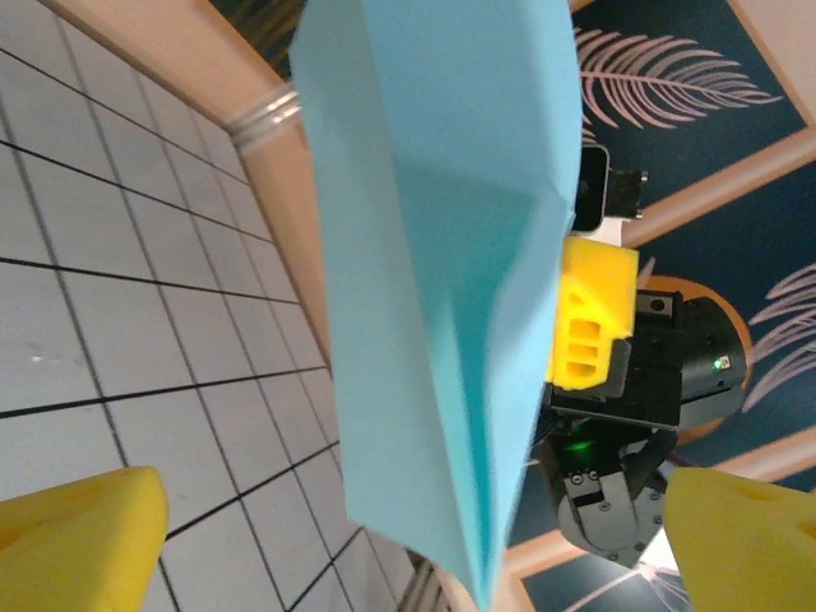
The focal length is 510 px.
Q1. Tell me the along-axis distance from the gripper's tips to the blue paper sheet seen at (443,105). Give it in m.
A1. 0.054m

